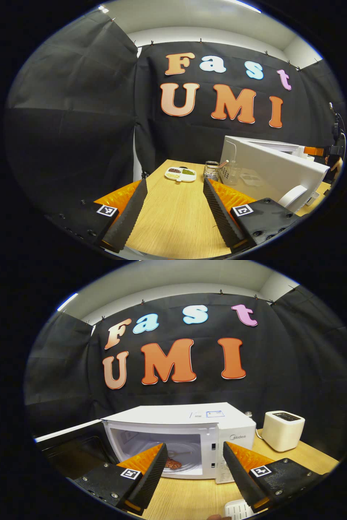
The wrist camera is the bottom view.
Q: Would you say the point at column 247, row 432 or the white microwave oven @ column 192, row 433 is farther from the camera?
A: The white microwave oven @ column 192, row 433.
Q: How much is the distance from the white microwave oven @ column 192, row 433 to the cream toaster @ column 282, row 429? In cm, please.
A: Approximately 35.7 centimeters.
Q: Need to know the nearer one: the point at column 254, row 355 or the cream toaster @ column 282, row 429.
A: The cream toaster @ column 282, row 429.
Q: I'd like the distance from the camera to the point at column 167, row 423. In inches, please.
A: Approximately 9.8 inches.
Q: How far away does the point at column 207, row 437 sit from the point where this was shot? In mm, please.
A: Approximately 224 millimeters.
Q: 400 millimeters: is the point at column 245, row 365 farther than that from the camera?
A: Yes.
